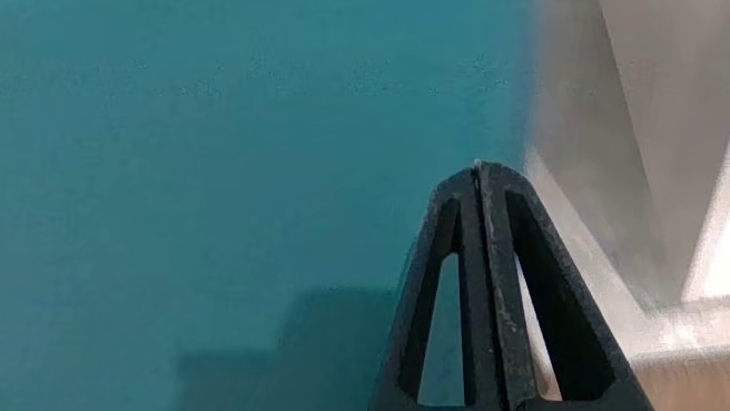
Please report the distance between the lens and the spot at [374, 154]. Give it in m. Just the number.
0.206
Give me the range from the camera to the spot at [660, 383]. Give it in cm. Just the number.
70.8
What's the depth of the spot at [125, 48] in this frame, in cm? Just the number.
24.3
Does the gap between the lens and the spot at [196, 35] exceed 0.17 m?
Yes
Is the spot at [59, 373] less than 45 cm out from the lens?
Yes
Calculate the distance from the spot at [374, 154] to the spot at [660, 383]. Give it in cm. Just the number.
61.6
